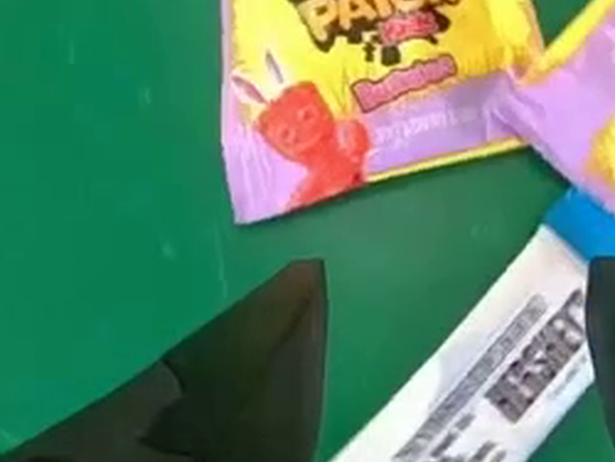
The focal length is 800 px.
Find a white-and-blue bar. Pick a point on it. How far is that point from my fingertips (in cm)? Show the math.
Where the fingertips would meet: at (467, 298), depth ≈ 11.0 cm
White-and-blue bar: at (466, 414), depth ≈ 16.3 cm
Ahead = object depth - fingertip depth = 16.3 - 11.0 = 5.3 cm
Right of the fingertips ≈ 0.5 cm
Down from the fingertips ≈ 3.3 cm
Total distance = sqrt(ahead^2 + right^2 + down^2) = sqrt(5.3^2 + 0.5^2 + 3.3^2) = 6.3 cm
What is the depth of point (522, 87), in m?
0.185
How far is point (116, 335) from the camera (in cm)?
17.1
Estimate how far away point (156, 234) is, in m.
0.177
